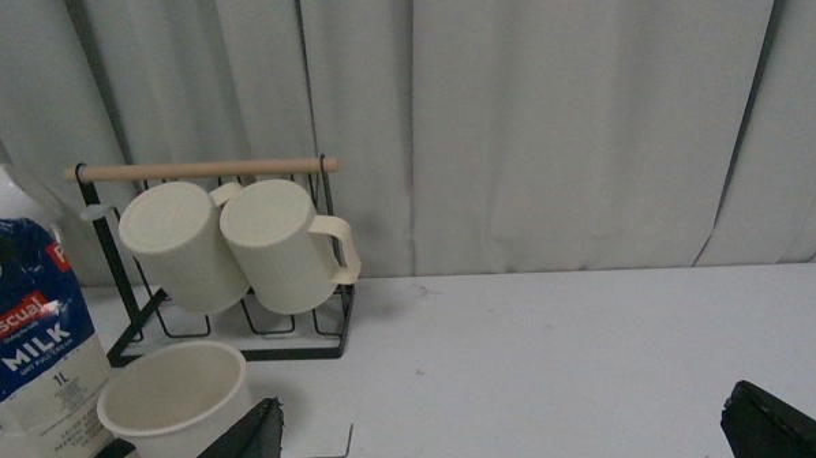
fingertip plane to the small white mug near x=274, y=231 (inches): 12.3
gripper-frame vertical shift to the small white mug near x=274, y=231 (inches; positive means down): 4.4
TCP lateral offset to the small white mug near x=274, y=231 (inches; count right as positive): -5.4
